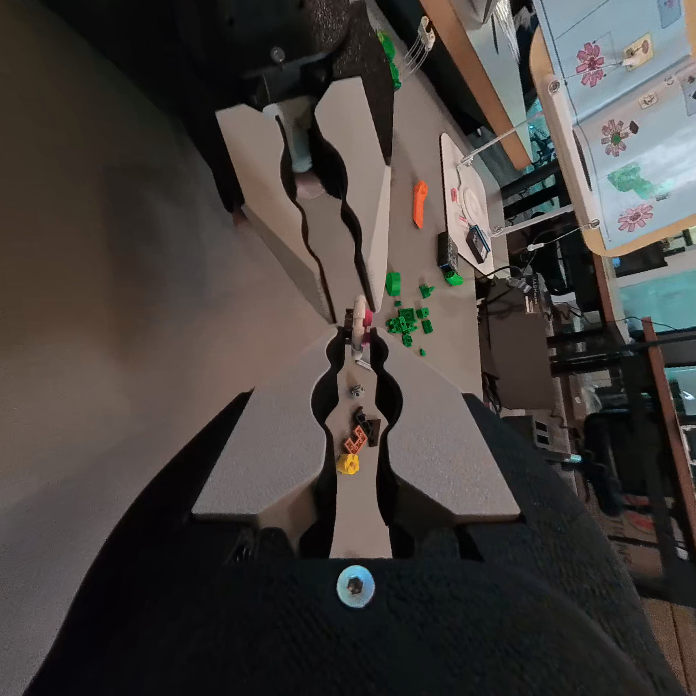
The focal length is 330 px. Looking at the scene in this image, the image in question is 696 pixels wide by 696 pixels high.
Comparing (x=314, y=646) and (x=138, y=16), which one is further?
(x=138, y=16)

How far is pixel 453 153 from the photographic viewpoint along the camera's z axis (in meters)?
0.577

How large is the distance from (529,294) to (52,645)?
689 millimetres

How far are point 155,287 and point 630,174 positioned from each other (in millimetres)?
587

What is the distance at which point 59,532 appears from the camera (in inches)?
5.77

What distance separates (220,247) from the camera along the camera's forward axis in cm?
23.2

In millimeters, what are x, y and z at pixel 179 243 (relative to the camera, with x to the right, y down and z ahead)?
(-105, -65, 213)

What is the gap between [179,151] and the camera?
0.230 m

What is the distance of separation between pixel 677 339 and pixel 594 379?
105.09 inches

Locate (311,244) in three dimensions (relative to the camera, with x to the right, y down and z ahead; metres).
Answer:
(-0.031, -0.091, 0.295)

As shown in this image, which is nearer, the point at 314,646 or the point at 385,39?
the point at 314,646

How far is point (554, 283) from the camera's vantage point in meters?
2.225

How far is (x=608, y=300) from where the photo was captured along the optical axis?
142.6cm

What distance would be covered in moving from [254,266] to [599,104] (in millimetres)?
499

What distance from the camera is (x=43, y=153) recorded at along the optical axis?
174 mm

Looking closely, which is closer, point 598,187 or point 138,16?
point 138,16

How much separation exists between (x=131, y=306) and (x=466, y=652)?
0.681 feet

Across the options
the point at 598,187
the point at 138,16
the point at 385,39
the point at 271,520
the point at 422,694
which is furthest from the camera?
the point at 598,187

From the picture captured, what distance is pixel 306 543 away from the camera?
22.8 cm

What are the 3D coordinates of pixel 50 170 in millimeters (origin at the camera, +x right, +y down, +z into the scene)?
(-150, -89, 175)

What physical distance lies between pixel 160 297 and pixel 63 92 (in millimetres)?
116

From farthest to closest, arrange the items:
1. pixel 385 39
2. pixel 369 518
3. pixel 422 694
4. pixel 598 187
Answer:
pixel 598 187 > pixel 385 39 > pixel 369 518 > pixel 422 694

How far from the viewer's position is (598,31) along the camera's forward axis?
393 millimetres
